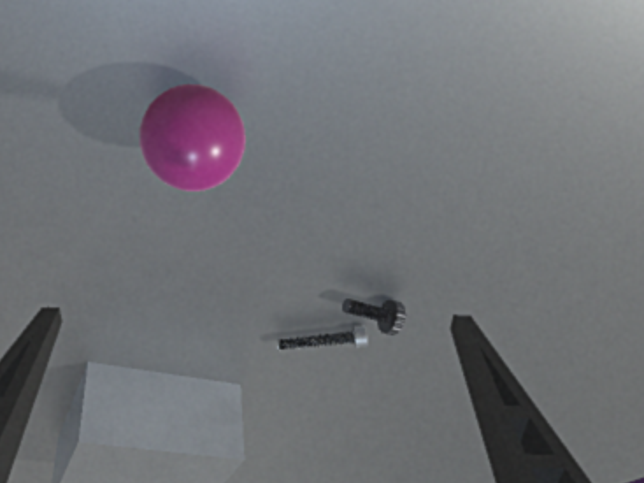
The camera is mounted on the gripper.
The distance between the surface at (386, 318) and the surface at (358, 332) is 1.8 cm.
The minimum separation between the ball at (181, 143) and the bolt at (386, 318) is 9.2 cm.
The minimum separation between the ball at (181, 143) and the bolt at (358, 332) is 10.9 cm.
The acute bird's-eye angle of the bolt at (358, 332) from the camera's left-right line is 1°.
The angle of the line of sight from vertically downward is 49°.
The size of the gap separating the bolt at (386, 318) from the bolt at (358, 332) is 0.8 cm.
